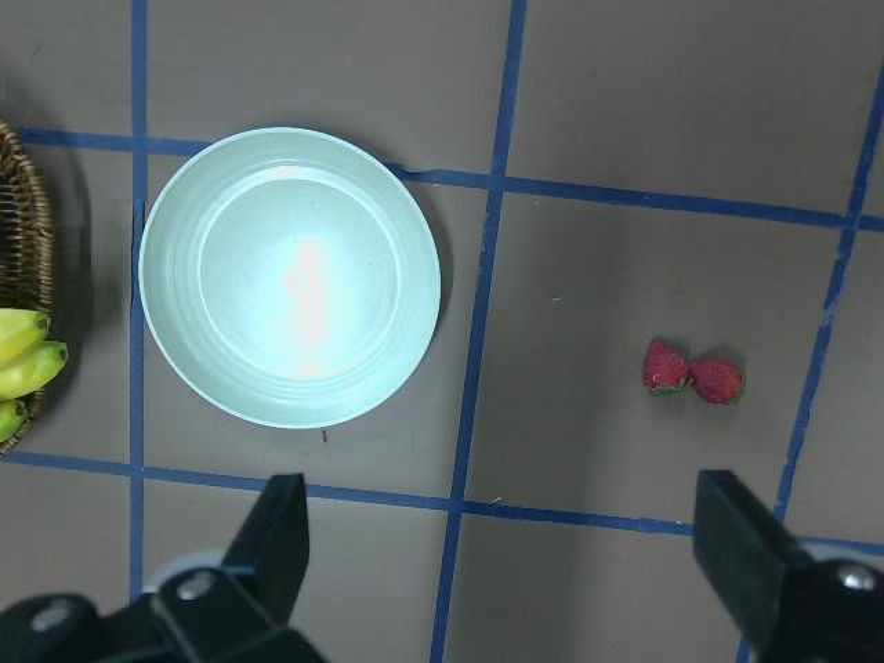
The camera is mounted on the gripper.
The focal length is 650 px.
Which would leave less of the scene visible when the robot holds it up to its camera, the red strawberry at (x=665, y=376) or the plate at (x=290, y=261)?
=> the plate
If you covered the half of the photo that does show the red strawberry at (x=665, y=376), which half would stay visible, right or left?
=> left
